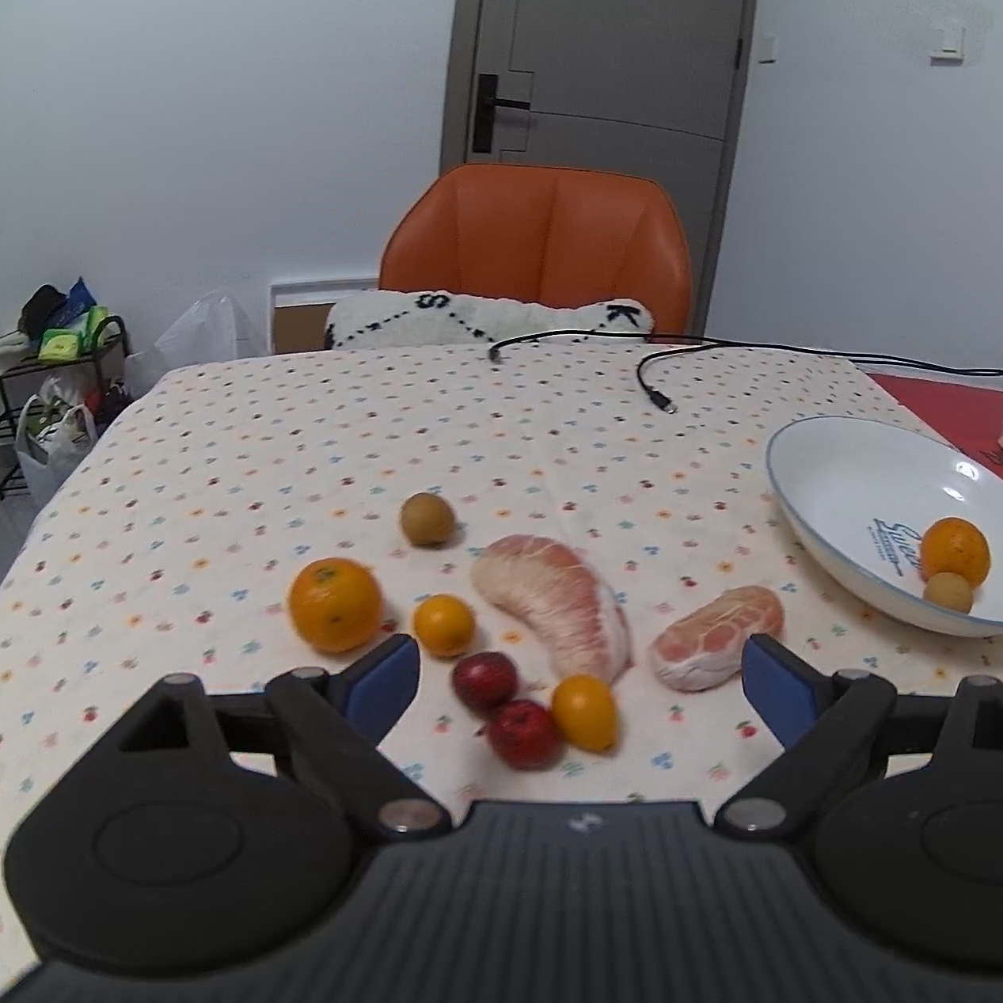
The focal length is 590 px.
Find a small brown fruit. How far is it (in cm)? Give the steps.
Location: (427, 518)
Edge pixels: (399, 520), (457, 520)
Apparent size = 457 - 399 = 58 px
True size ~ 2.9 cm
Depth = focal length * true size / apparent size = 590 * 2.9 / 58 = 29.5 cm
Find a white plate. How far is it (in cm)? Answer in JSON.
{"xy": [850, 465], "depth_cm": 37.1}
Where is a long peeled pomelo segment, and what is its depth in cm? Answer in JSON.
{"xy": [554, 598], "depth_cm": 24.3}
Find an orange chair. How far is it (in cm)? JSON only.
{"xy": [533, 252], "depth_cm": 87.8}
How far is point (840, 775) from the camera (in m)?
0.07
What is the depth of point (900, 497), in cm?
36.2
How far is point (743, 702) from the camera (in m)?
0.23
